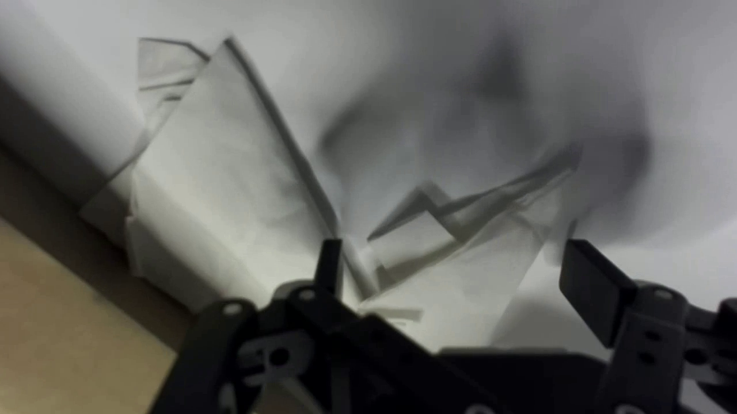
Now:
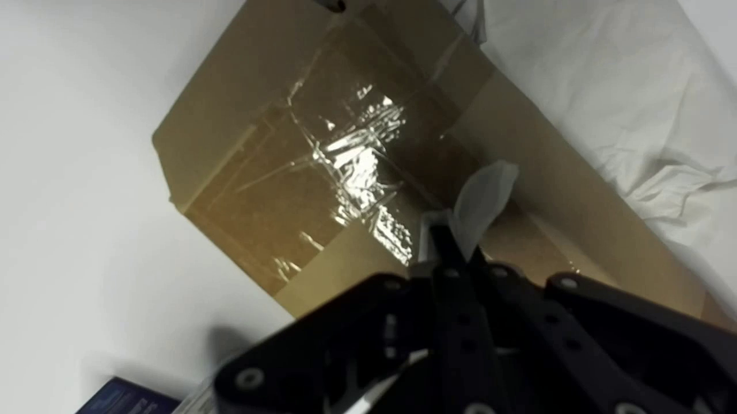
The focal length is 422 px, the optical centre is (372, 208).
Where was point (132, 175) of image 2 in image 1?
out of view
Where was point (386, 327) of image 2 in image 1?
on the gripper
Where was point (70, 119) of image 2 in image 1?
out of view
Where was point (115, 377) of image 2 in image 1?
out of view
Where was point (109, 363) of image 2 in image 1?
out of view
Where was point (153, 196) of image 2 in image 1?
out of view
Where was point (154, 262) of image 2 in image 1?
out of view
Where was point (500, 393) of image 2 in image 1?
on the gripper
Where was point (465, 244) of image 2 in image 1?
on the gripper
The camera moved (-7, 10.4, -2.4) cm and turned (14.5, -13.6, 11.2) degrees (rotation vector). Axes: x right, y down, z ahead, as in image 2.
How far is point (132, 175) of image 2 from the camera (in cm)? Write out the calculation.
In image 1: out of view, so can't triangulate
Estimated depth ≈ 24.0 cm
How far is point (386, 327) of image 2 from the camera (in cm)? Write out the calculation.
In image 1: it moves with the camera, so can't triangulate
Estimated depth ≈ 11.9 cm
